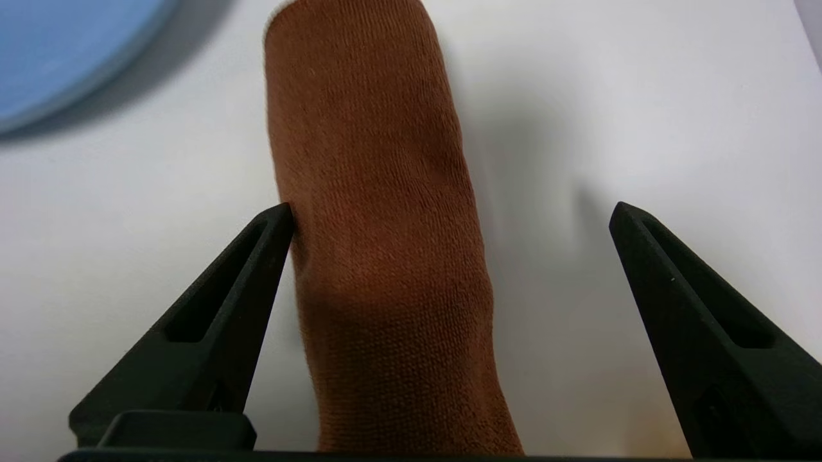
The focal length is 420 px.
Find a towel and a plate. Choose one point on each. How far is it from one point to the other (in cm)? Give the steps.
Towel: pixel (379, 224), depth ≈ 11.4 cm
Plate: pixel (58, 44), depth ≈ 15.3 cm
Offset across the image ≈ 14.0 cm
Depth offset = 15.3 − 11.4 = 3.9 cm
Total distance = √(offset across the image² + depth offset²) = √(14.0² + 3.9²) = 14.5 cm
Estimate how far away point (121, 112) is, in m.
0.160
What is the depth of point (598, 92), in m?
0.200
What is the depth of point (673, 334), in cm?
8.7
